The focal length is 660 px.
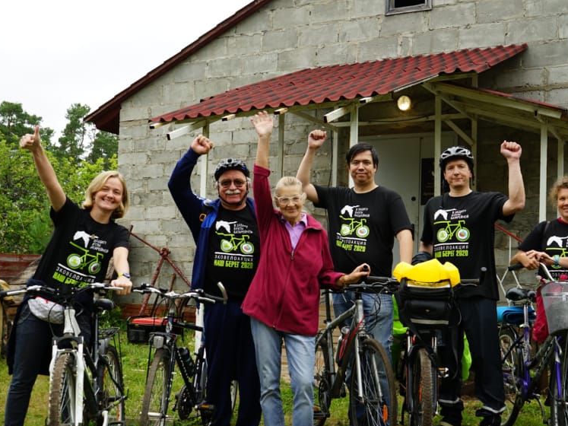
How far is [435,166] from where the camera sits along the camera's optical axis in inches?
349

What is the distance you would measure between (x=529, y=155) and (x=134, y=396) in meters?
5.73

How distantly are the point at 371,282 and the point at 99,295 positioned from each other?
1.62m

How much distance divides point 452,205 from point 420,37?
5.67m

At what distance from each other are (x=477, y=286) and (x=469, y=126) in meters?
5.38

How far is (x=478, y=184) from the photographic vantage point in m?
8.78

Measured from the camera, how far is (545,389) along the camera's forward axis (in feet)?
13.8

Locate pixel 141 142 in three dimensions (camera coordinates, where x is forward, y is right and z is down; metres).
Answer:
(11.11, -2.38, -1.17)

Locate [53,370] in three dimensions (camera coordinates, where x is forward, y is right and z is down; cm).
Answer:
(334, -116, 80)

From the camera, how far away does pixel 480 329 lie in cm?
413

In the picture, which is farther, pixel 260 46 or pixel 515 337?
pixel 260 46

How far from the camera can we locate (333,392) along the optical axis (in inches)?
166

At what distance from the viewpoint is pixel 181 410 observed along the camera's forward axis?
4.29 meters

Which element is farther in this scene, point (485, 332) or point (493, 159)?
point (493, 159)

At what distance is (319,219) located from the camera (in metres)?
9.89

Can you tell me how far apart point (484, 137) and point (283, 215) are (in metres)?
5.56

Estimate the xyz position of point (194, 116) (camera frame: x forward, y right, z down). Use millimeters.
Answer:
(8124, -1089, -1167)

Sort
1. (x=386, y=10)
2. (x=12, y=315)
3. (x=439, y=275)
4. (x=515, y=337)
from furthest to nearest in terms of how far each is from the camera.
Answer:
(x=386, y=10) > (x=12, y=315) > (x=515, y=337) > (x=439, y=275)

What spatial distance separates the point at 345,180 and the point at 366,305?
222 inches

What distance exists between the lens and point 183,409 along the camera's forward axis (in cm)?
429

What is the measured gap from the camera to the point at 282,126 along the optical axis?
31.3ft

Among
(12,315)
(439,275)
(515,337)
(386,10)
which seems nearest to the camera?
(439,275)
